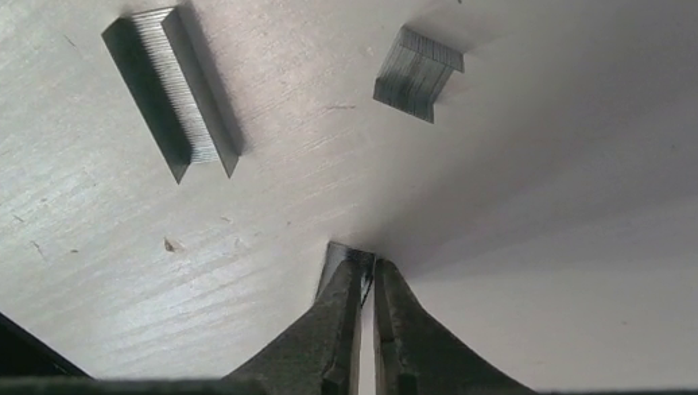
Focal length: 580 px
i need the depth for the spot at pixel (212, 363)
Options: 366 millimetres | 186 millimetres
186 millimetres
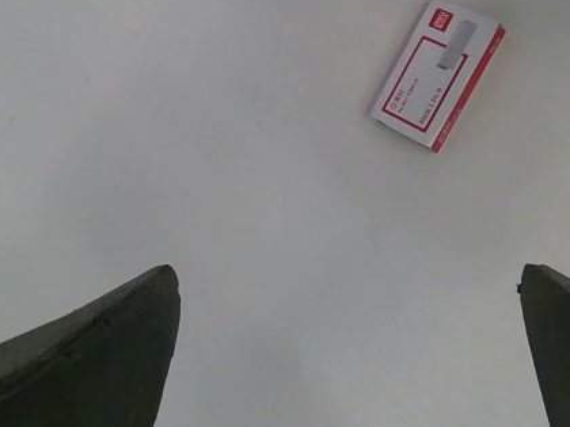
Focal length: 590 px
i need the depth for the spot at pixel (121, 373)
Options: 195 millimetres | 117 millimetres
117 millimetres
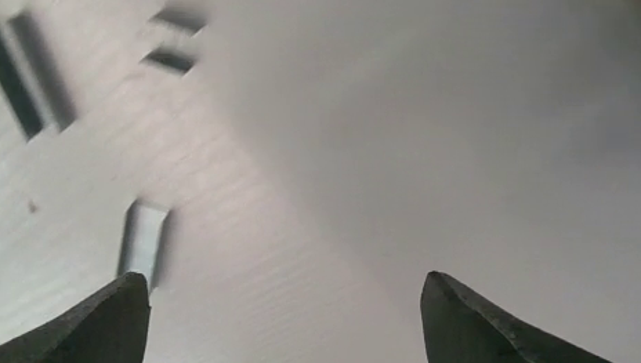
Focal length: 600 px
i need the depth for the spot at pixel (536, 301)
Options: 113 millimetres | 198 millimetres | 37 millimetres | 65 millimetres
198 millimetres
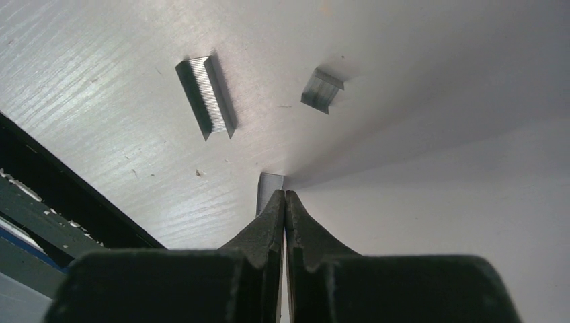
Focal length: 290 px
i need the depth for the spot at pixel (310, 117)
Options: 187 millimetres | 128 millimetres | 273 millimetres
128 millimetres
